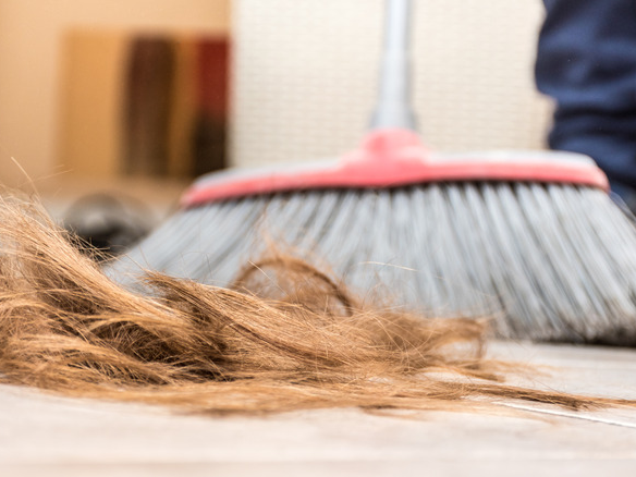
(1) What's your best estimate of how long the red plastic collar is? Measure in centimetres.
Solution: The object referred to as the red plastic collar is roughly 26.0 centimetres long.
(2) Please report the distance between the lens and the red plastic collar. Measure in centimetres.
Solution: Looking through the camera, the red plastic collar is about 72.6 centimetres away.
